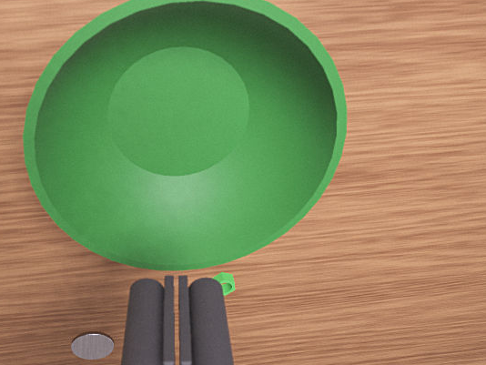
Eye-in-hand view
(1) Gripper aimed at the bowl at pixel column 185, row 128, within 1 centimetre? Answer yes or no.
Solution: No
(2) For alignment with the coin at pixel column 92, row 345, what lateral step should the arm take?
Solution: Roughly 4.2 centimetres to the left.
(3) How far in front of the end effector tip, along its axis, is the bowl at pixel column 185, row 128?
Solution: Still 6.2 centimetres.
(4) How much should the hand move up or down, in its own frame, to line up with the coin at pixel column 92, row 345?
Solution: Nudge it 10.0 centimetres down.
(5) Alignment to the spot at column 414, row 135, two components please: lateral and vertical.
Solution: It needs 9.3 centimetres to the right and 1.4 centimetres up.
